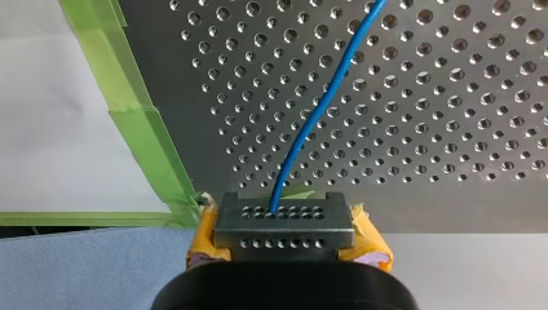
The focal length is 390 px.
What is the depth value of the perforated metal table at pixel (438, 97)? Report lengths in centimeters. Round it.
=> 26 centimeters
What is the depth value of the spot at pixel (504, 34)? Report lengths in centimeters. Round it.
=> 23 centimeters
What is the depth value of the blue-grey sheet at pixel (78, 265)? Report lengths in centimeters. Round it.
=> 48 centimeters
